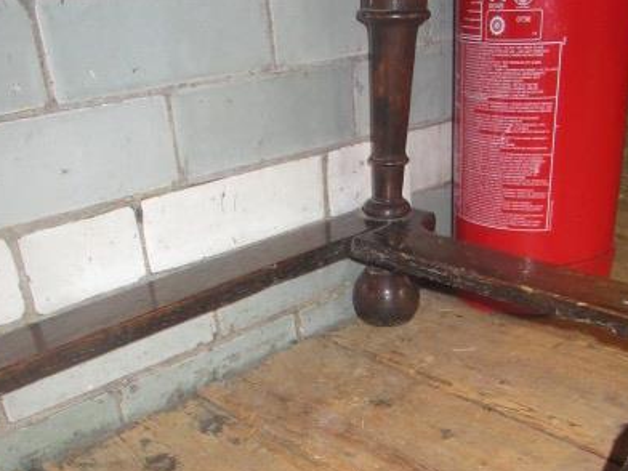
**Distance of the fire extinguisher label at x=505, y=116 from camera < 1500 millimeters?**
Yes

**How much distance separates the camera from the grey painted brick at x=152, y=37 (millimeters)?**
793 millimeters

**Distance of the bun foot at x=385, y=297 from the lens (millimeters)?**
977 millimeters

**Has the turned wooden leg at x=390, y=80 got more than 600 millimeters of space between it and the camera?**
Yes

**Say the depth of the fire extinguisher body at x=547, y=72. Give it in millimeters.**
900 millimeters

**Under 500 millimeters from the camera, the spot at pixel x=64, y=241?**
No

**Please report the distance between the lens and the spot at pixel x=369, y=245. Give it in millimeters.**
915 millimeters

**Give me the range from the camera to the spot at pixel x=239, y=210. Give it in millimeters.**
899 millimeters

